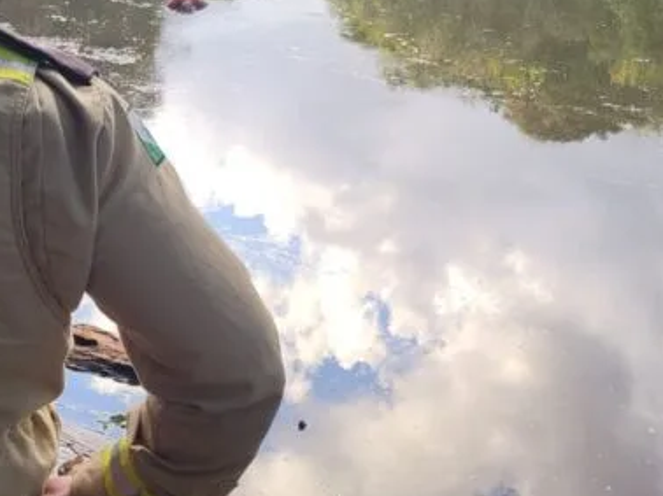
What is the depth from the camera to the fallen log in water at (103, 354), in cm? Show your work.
Opposite edges: (67, 362), (139, 381)
True span parallel to the image plane ≈ 25.9 cm
Span in pixels = √((139 − 67)² + (381 − 362)²) = 74 px
Focal length ≈ 1070 px
Distance = focal length × true span ÷ span in pixels = 1070 × 25.9 ÷ 74 = 374.5 cm
